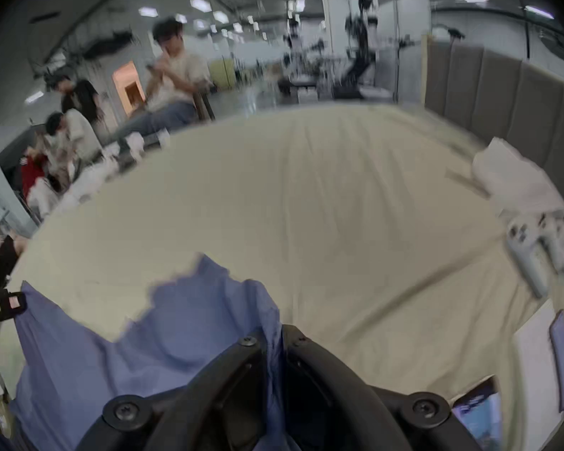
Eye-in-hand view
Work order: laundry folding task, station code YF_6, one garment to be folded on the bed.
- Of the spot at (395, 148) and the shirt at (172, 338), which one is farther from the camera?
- the spot at (395, 148)
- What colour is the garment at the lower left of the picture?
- Greyish blue
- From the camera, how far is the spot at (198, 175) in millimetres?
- around 450 mm
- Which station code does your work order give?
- YF_6
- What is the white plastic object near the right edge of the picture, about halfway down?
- It is a game controller.
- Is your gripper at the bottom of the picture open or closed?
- It is closed, pinching some fabric.
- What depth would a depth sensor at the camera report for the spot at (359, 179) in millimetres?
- around 338 mm
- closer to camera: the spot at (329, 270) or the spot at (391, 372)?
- the spot at (391, 372)
